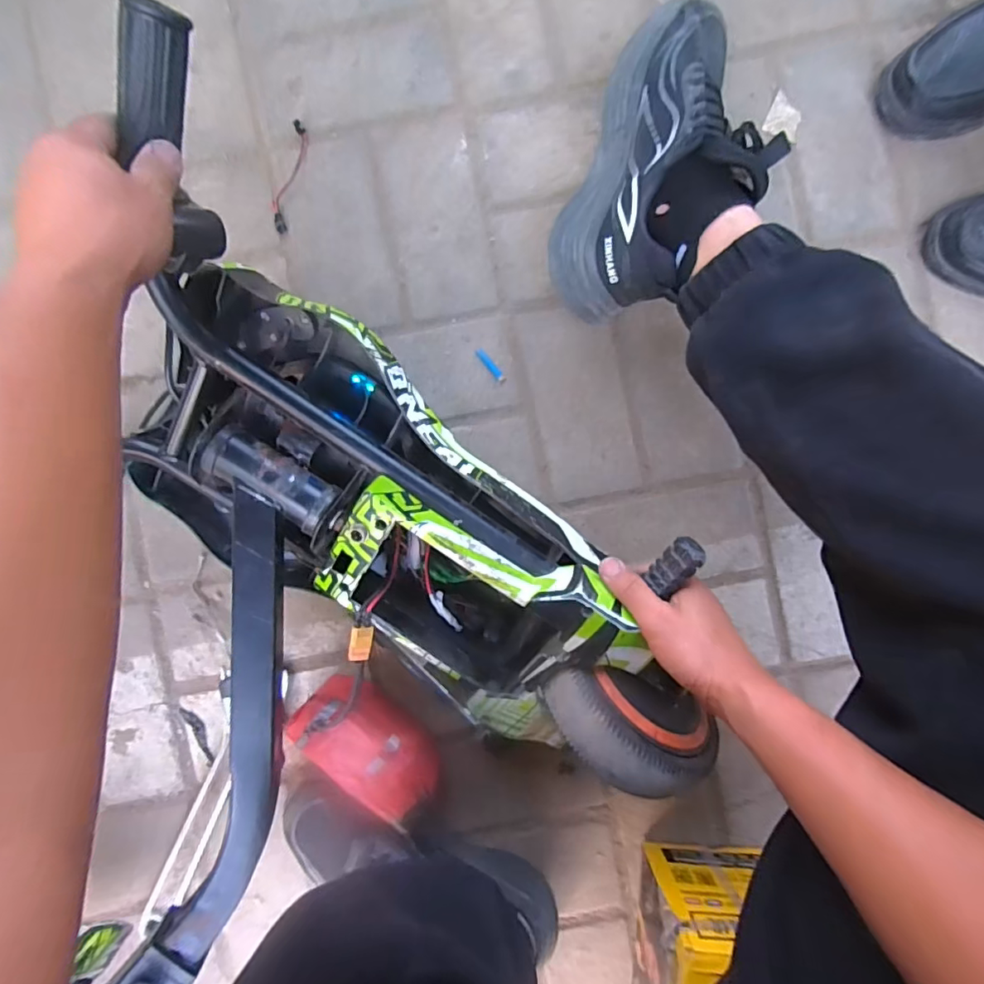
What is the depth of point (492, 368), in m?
0.500
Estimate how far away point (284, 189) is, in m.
0.496
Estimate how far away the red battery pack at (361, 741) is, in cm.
46.5
